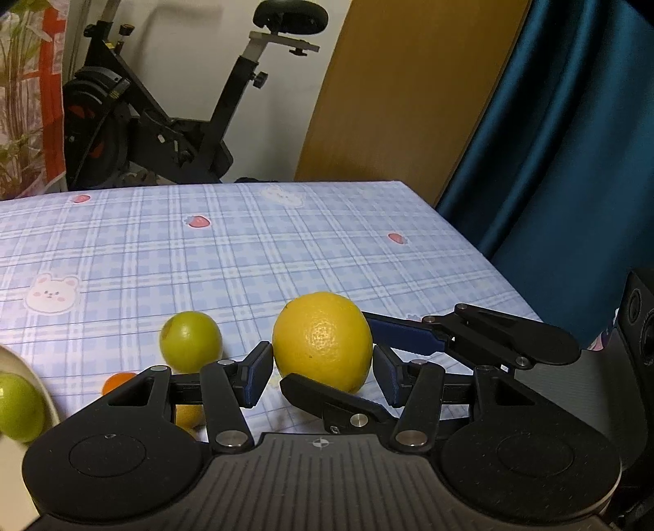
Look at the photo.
Point to a big round yellow lemon, then give the depth in m.
(322, 341), 0.14 m

